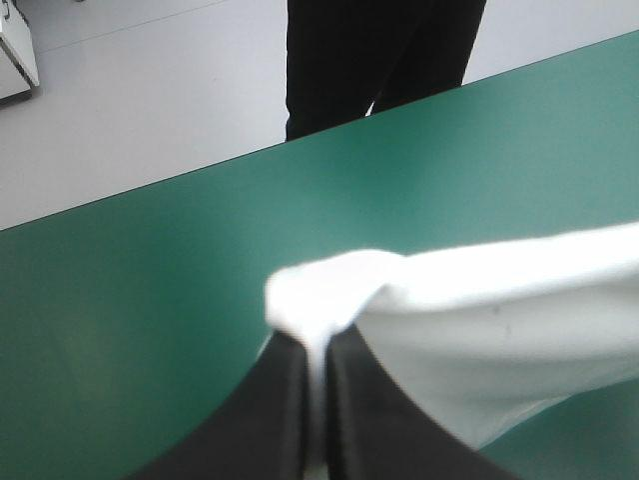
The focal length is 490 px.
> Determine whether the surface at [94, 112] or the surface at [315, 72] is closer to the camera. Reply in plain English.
The closer one is the surface at [315, 72].
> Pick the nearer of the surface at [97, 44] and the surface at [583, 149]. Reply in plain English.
The surface at [583, 149], it seems.
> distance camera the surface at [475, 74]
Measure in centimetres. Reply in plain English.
It's roughly 177 cm from the lens.
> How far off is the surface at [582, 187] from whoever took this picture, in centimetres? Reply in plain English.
It's roughly 60 cm from the lens.
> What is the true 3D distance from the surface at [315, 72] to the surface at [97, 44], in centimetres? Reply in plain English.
The distance is about 156 cm.
